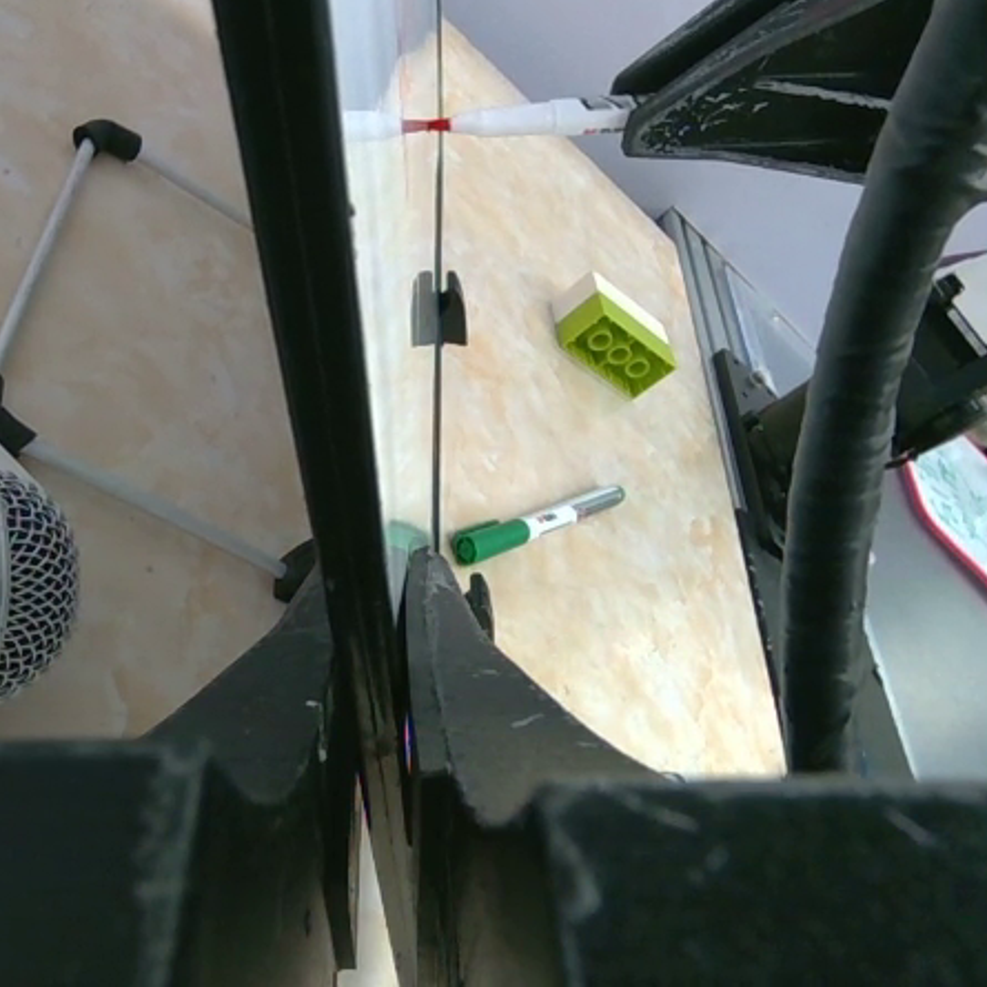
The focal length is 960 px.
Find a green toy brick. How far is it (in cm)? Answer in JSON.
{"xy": [615, 338], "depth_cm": 53.1}
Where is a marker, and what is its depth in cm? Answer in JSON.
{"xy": [491, 537], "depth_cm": 36.1}
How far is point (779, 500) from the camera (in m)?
0.595
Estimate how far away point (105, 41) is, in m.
0.380
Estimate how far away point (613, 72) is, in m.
0.797
